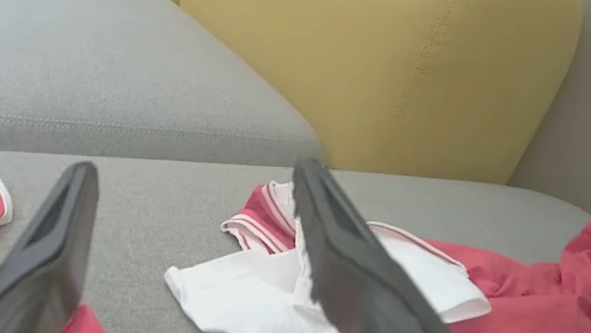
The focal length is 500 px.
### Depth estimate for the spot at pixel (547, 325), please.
36 cm

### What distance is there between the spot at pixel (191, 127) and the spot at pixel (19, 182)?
32 cm

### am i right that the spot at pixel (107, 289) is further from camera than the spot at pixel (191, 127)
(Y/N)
N

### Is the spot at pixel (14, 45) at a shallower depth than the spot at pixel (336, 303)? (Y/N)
N

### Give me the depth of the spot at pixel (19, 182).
36 cm

